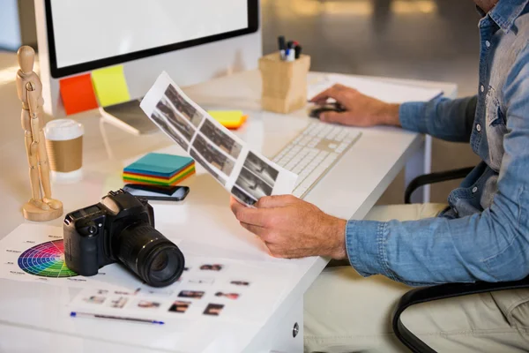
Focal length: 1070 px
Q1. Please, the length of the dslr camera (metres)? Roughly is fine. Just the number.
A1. 0.2

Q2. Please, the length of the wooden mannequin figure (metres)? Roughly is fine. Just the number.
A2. 0.3

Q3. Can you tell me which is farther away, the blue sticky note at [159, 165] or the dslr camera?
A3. blue sticky note

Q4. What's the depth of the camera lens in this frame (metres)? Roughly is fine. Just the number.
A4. 1.6

